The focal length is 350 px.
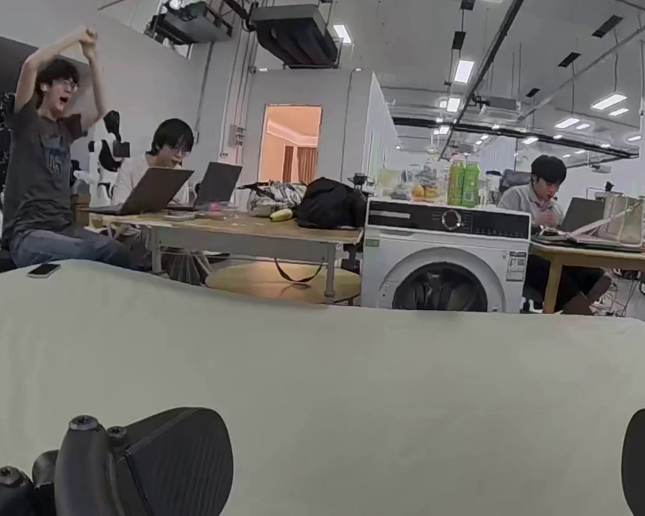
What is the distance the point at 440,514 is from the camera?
260 millimetres

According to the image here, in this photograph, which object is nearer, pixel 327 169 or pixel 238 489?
pixel 238 489

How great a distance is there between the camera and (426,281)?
3.942ft

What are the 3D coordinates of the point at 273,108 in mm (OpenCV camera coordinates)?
(-1040, -2733, 6198)

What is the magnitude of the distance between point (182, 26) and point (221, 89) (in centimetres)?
132.9

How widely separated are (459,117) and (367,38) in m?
2.768

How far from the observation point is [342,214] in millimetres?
1164

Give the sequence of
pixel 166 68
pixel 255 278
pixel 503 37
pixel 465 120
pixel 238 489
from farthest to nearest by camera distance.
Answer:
1. pixel 465 120
2. pixel 166 68
3. pixel 503 37
4. pixel 255 278
5. pixel 238 489

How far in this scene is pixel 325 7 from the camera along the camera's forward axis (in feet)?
19.485

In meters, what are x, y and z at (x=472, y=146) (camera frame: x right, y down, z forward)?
(3.281, -2.539, 7.041)

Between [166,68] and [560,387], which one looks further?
[166,68]

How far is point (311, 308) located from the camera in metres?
0.911

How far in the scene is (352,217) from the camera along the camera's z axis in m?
1.193

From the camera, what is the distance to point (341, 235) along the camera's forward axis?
1.079 m

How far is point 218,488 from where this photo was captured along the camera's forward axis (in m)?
0.090

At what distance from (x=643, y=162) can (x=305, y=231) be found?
6619mm

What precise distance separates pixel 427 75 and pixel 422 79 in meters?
0.156

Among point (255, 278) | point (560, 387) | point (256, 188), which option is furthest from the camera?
point (255, 278)

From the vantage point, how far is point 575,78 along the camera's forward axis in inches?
226.01

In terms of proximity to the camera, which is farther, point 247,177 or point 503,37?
point 247,177

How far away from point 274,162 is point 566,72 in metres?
6.965

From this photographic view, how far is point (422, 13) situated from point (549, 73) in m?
3.410

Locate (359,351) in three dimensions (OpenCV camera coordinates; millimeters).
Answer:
(65, 176, 649)
